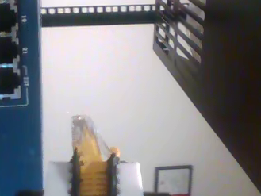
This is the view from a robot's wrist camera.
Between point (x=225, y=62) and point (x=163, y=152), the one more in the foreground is point (x=225, y=62).
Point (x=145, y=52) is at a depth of 10.2 feet.
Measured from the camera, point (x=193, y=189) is 12.6 feet away.
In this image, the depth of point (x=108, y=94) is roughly 10.4 feet.
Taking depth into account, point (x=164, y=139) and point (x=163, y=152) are 0.4 feet apart.
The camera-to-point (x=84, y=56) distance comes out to 9.9 feet.
